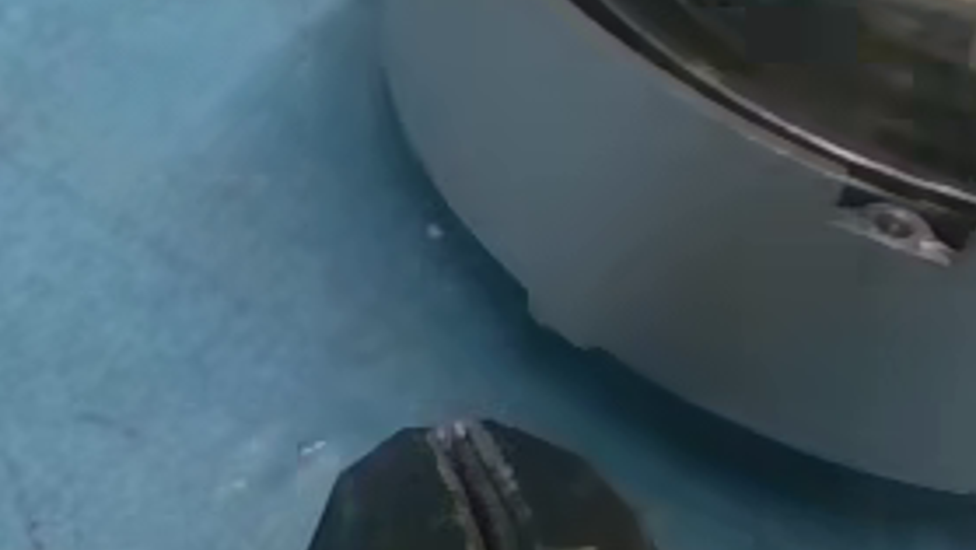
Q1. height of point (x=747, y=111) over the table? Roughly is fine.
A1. It's 32 mm up.

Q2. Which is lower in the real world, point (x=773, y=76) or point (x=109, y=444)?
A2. Point (x=109, y=444) is lower.

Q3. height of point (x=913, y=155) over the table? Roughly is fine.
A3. It's 33 mm up.

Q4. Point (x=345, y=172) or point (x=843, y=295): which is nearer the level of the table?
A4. It's point (x=345, y=172).

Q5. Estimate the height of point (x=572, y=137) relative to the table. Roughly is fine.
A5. Its height is 24 mm.

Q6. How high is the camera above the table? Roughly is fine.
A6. It's 89 mm up.

